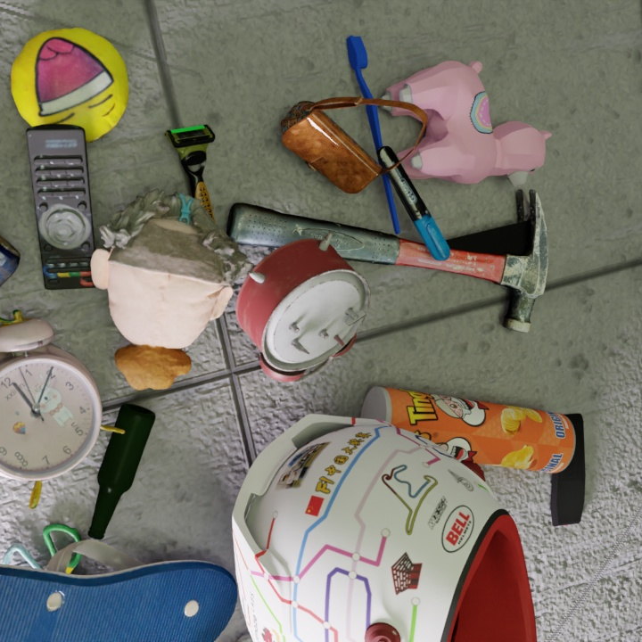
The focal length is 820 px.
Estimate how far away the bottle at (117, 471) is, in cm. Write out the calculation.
Opposite edges: (140, 406), (94, 539)
Physical size across the view ≈ 12.6 cm
Apparent size = √((140 - 94)² + (539 - 406)²) = 141 px
Depth = focal length × physical size / apparent size = 820 × 12.6 / 141 = 73.3 cm
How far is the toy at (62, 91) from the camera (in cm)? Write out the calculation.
Opposite edges: (10, 84), (129, 85)
Physical size across the view ≈ 9.7 cm
Apparent size = √((129 - 10)² + (85 - 84)²) = 119 px
Depth = focal length × physical size / apparent size = 820 × 9.7 / 119 = 66.8 cm
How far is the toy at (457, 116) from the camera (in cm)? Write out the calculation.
Opposite edges: (383, 96), (543, 163)
Physical size across the view ≈ 16.4 cm
Apparent size = √((543 - 383)² + (163 - 96)²) = 173 px
Depth = focal length × physical size / apparent size = 820 × 16.4 / 173 = 77.7 cm
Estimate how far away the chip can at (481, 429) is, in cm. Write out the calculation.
Opposite edges: (359, 414), (574, 446)
Physical size across the view ≈ 21.7 cm
Apparent size = √((574 - 359)² + (446 - 414)²) = 217 px
Depth = focal length × physical size / apparent size = 820 × 21.7 / 217 = 82.0 cm
